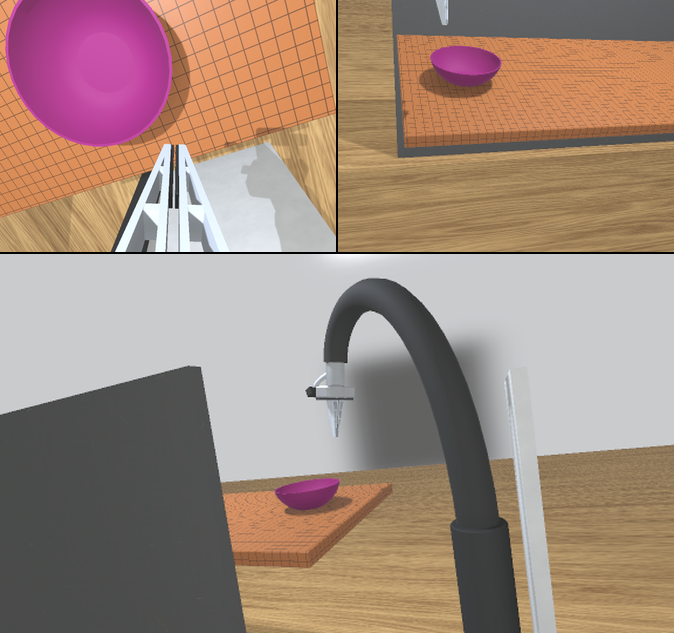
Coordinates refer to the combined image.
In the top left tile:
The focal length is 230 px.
In terms of distance from the camera, does the spot at (52, 247) exceed the bowl at (90, 66)?
Answer: yes
Work out how far the spot at (279, 4) is from the camera's viewpoint. Report lengths in inches. Roughly is fine. Just the number.
Answer: 10
What's the camera depth reading for the spot at (77, 50) (inches)? Roughly is fine. Just the number.
Answer: 11
From this vantage point, how far off is the spot at (114, 51) (inches)? Roughly is fine. Just the number.
Answer: 11
Estimate the real-world distance between the spot at (52, 247) and the bowl at (90, 66). Report lengths in inches. Roughly is fine. Just the number.
Answer: 56
What's the distance to the spot at (256, 89) from the camera position (inches)? Roughly is fine. Just the number.
Answer: 11
What is the depth value of the spot at (55, 122) (inches)? Roughly is fine. Just the number.
Answer: 11
